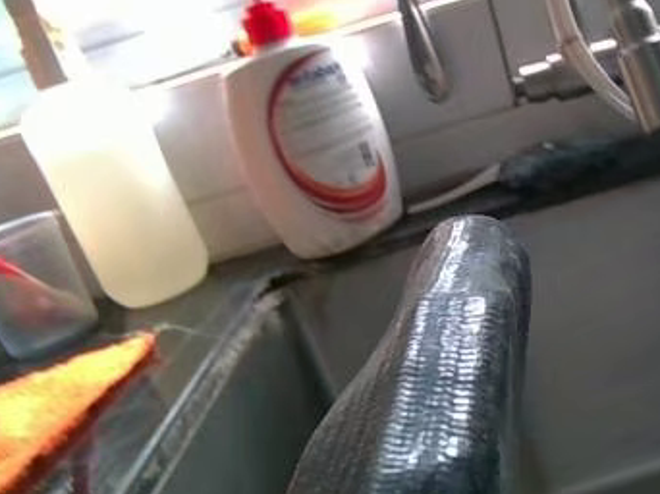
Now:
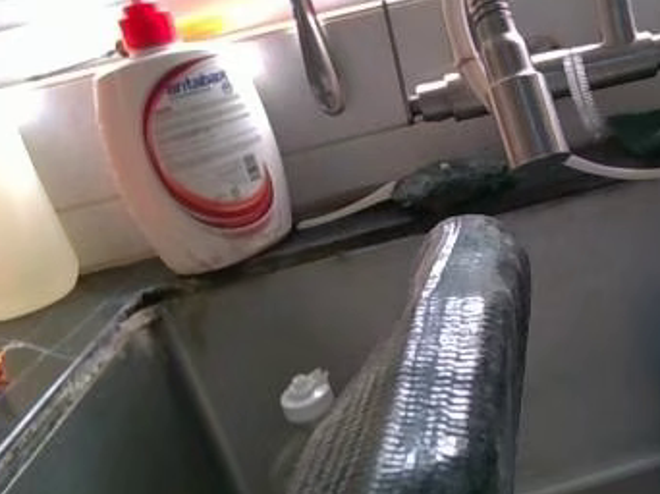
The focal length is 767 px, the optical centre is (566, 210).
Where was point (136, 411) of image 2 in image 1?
[274, 386]
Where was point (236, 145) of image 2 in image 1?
[351, 134]
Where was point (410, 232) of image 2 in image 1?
[518, 211]
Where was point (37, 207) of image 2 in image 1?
[170, 199]
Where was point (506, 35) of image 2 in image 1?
[633, 3]
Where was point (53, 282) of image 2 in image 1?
[185, 271]
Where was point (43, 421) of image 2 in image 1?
[202, 392]
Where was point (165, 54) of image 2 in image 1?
[283, 50]
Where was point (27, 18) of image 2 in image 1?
[153, 25]
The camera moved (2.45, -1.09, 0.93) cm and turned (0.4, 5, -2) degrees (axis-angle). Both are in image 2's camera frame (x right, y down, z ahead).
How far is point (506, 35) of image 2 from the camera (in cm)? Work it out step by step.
Same point in image 1: (633, 3)
Lens distortion: small
Corrected for the turn = (633, 3) rotated by (-0.4, -5, 2) degrees = (573, 11)
Parallax in x = 573 - 506 = 67 px
Pixels from centre = 573 - 566 = 7 px
Depth = (focal length * move right - pixels from centre * move ahead) / parallax = (767 * 2.45 - 7 * 0.93) / 67 = (1879.15 - 6.51) / 67 = 1872.64 / 67 = 27.9 cm
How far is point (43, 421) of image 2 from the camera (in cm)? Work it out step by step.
Same point in image 1: (202, 392)
Lens distortion: small
Corrected for the turn = (202, 392) rotated by (-0.4, -5, 2) degrees = (109, 392)
Parallax in x = 109 - 43 = 66 px
Pixels from centre = 109 - 566 = -457 px
Depth = (focal length * move right - pixels from centre * move ahead) / parallax = (767 * 2.45 - (-457) * 0.93) / 66 = (1879.15 - (-425.01)) / 66 = 2304.16 / 66 = 34.9 cm
